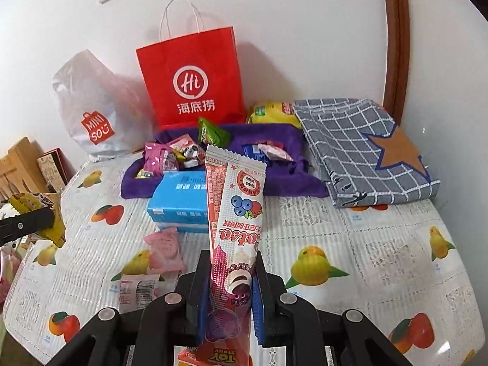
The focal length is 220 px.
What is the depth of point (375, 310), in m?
0.199
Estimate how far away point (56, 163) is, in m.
0.707
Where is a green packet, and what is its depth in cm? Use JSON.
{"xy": [211, 134], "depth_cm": 46.8}
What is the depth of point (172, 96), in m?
0.472
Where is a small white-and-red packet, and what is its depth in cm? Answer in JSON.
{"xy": [234, 177], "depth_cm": 11.0}
